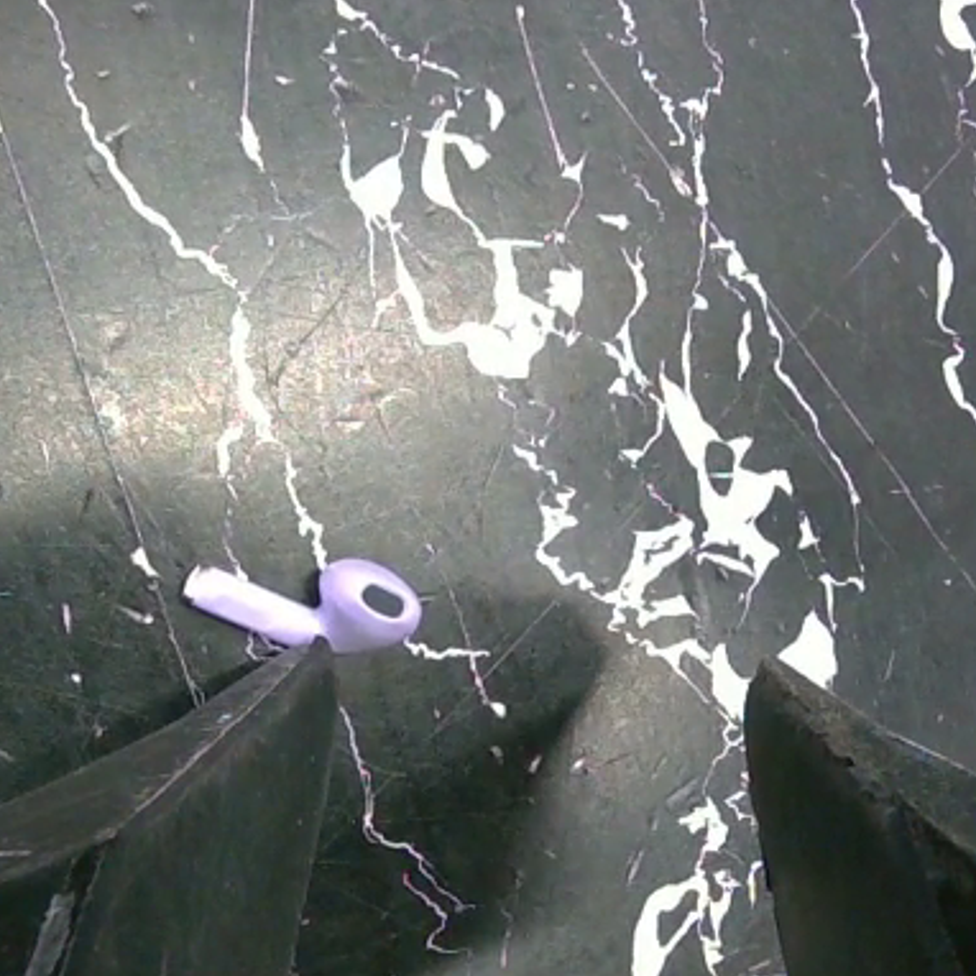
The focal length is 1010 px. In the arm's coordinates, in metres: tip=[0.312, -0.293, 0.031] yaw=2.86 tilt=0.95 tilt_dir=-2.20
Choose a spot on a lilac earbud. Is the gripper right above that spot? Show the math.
Lilac earbud: at (369, 606)
Going straight down, the gripper lands at: (497, 665)
Error right in the picture ≈ -0.022 m
Error up in the picture ≈ 0.010 m
Picture right, in the arm's axes = (cos(yaw), sin(yaw)) = (cos(2.86), sin(2.86)) = (-0.961, 0.278)
Picture up, in the arm's axes = (-sin(yaw), cos(yaw)) = (-0.278, -0.961)
Move = error right · picture right + error up · picture up = -0.022 · (-0.961, 0.278) + 0.010 · (-0.278, -0.961) = (0.018, -0.016) m
Target = tip + move = (0.312, -0.293) + (0.018, -0.016) = (0.330, -0.309) m
Distance to move = √(0.018² + (-0.016)²) = 0.024 m
Lined up (within 0.02 m)? 0.024 ≥ 0.02, so no
